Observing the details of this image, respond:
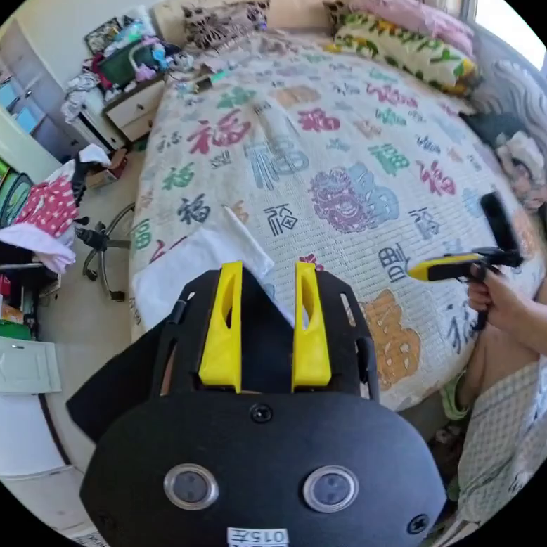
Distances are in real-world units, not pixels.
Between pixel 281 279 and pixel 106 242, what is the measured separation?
1.077 meters

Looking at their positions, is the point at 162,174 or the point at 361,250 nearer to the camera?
the point at 361,250

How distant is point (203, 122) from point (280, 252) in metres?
0.618

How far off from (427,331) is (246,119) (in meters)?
0.796

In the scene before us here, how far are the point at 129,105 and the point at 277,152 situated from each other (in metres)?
1.506

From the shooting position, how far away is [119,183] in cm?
125.7

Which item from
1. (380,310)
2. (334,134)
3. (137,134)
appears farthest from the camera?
(137,134)

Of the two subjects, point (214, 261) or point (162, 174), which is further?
point (162, 174)

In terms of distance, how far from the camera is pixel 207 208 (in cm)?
46.0

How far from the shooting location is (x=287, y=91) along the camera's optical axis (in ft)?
1.910

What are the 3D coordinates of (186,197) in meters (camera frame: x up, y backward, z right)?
(0.206, -0.482, -0.238)

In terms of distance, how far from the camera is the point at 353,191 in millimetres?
425

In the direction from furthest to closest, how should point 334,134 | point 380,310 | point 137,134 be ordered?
point 137,134 → point 334,134 → point 380,310

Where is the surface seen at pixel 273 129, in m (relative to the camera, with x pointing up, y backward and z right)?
(0.437, -0.501, 0.001)

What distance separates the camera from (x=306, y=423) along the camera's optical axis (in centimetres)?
4.6

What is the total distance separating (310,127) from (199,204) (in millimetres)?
411

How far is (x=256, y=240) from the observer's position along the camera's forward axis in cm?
42.2

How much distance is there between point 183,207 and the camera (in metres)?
0.474

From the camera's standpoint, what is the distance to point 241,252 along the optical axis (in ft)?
1.381

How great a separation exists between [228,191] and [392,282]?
43.7 centimetres

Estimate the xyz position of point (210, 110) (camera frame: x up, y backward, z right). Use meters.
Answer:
(0.658, -0.603, -0.254)

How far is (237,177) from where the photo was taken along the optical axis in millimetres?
473
